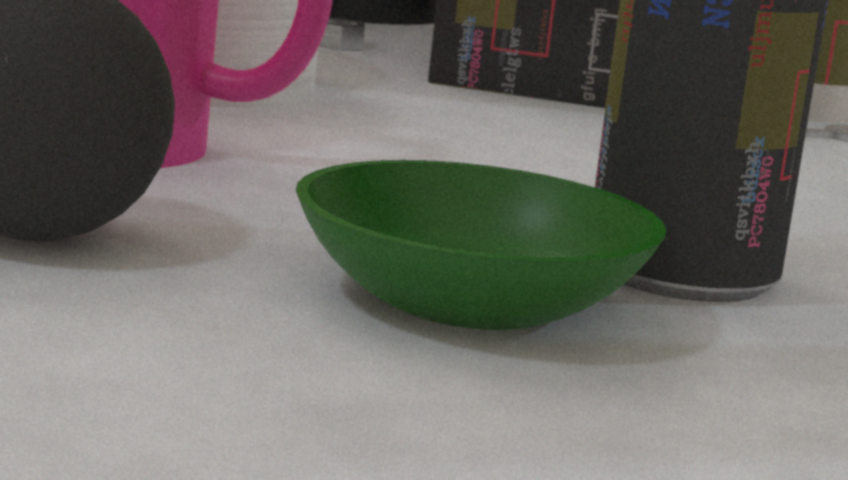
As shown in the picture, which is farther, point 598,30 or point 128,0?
point 598,30

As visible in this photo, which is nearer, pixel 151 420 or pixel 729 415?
pixel 151 420

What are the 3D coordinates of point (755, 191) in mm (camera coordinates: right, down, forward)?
(85, -12, 493)

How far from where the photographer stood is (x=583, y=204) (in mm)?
503

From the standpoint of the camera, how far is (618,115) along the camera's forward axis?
502 mm

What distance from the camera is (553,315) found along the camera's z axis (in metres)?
0.452

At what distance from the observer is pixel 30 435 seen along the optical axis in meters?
0.365

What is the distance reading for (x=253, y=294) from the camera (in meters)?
0.466

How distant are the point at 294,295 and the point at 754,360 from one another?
11.2cm

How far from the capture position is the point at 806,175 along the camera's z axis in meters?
0.667

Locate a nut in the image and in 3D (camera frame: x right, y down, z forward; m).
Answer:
(343,35), at (-0.033, -0.085, 0.800)

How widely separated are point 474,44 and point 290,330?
12.69 inches

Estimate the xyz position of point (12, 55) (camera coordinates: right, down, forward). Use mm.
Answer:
(-96, -43, 452)

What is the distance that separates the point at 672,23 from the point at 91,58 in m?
0.144

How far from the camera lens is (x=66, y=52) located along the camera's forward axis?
455mm

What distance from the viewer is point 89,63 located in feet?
1.499

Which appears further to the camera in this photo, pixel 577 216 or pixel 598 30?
pixel 598 30

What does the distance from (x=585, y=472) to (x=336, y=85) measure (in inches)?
14.64
